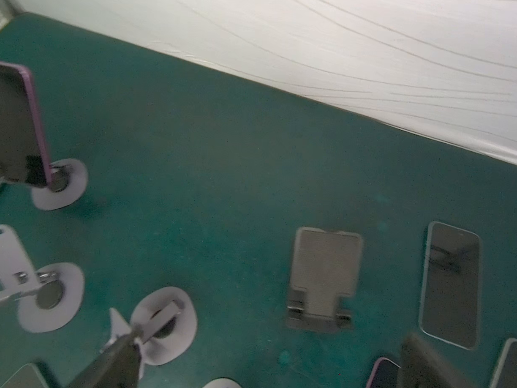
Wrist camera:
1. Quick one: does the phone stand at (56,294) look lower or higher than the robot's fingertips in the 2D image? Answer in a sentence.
The phone stand at (56,294) is higher in the 2D image.
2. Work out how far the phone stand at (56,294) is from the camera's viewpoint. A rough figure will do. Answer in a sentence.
From the viewpoint of this photo, the phone stand at (56,294) is 15 inches away.
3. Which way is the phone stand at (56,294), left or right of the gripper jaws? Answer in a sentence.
The phone stand at (56,294) is positioned to the gripper's left.
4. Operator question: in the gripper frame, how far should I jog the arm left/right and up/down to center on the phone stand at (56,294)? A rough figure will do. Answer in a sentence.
To center the phone stand at (56,294) on the tool axis, the gripper moves 11 inches left and 8 inches down.
